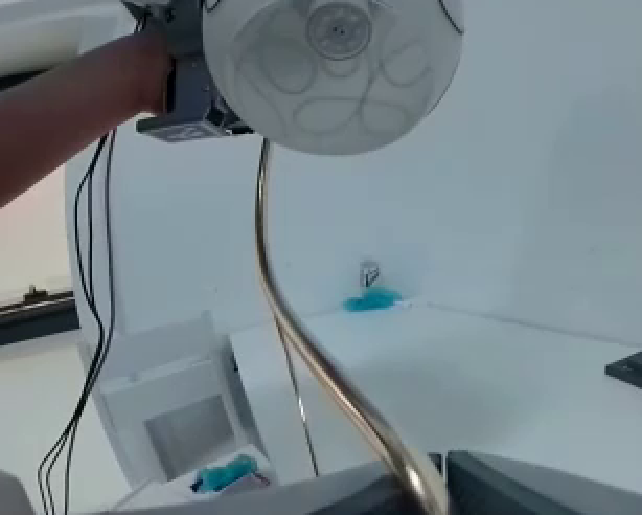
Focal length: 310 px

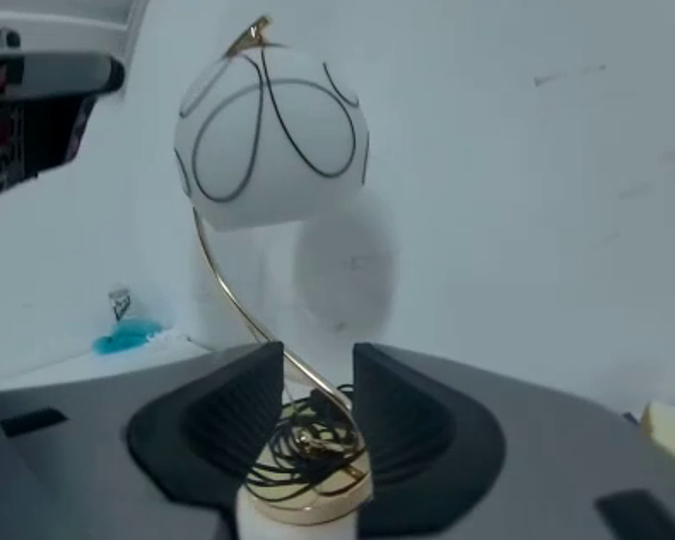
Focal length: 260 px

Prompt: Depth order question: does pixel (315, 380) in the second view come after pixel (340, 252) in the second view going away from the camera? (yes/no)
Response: yes

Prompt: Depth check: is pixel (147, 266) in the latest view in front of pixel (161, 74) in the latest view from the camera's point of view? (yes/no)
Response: no

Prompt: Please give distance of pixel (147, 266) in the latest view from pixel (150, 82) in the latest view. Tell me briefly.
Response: My estimate is 50.2 centimetres.

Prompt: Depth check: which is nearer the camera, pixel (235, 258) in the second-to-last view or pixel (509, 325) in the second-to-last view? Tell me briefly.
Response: Pretty sure it's pixel (509, 325) in the second-to-last view.

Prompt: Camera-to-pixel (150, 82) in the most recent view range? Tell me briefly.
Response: I'd estimate 43.7 centimetres.

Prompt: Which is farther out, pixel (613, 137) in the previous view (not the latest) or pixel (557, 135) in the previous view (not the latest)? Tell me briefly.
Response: It would be pixel (557, 135) in the previous view (not the latest).

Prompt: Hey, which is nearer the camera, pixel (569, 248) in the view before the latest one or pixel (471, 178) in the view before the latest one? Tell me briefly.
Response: Pixel (569, 248) in the view before the latest one is the nearer one.

